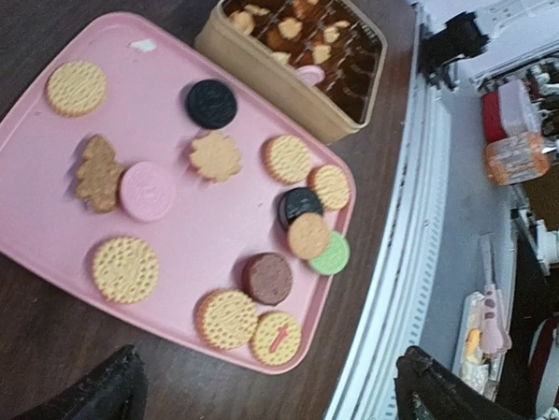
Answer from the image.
**Relative to the point where the closed fingertips meet, find the position of the flower-shaped cookie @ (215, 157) along the camera axes x right, y down, z forward. Give the answer in meters.**
(-0.043, -0.091, 0.155)

